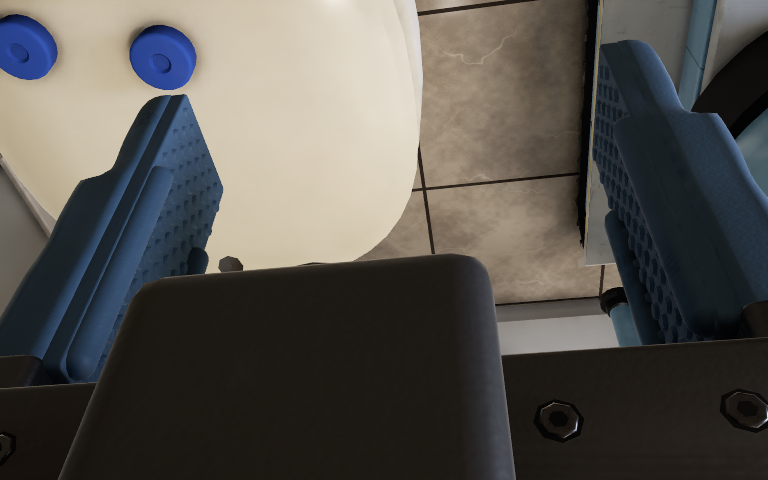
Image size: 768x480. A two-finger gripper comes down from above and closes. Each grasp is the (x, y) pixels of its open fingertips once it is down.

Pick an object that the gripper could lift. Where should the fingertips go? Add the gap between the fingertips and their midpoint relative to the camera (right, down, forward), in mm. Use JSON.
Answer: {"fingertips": [[121, 28], [207, 77]], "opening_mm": 67, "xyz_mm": [-160, -136, 499]}

